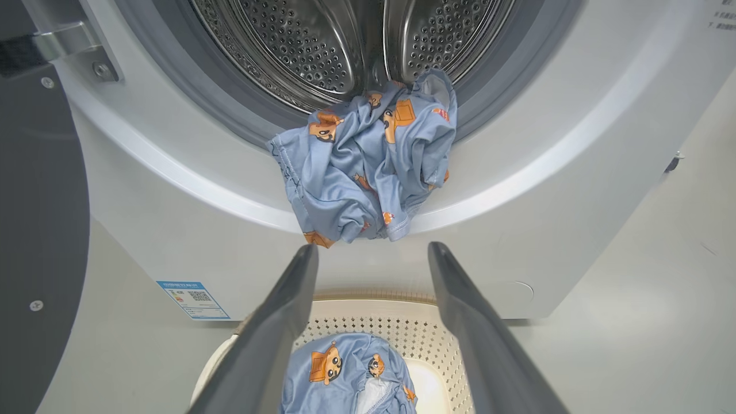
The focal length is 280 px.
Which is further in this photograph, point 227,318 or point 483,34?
point 227,318

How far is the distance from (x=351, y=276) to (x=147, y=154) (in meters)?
0.26

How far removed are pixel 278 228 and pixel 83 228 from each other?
6.08 inches

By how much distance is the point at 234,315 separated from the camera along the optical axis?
423 millimetres

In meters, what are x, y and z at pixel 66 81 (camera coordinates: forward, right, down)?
(0.202, -0.231, -0.090)

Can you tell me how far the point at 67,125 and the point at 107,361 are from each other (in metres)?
0.42

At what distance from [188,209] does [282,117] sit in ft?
0.44

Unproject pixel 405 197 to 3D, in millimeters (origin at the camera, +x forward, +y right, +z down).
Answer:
(257, 35, 0)

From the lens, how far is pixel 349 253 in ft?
1.15

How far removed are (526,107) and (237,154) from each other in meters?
0.27

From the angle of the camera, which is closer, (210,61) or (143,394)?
(210,61)

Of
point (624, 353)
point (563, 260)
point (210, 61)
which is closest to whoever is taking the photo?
point (210, 61)

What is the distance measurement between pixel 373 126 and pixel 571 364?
0.54 m

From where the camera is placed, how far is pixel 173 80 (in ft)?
0.71

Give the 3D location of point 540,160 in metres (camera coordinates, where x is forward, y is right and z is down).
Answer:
(0.267, 0.166, -0.036)

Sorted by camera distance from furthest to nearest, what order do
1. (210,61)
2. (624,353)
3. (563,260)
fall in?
(624,353)
(563,260)
(210,61)

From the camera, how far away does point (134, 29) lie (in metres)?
0.19

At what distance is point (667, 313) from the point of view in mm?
546

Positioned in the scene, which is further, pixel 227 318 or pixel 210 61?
pixel 227 318

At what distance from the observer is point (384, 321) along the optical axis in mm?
373

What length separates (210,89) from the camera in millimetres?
222

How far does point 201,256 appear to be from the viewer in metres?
0.33

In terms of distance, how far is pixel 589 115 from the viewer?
23.7 cm
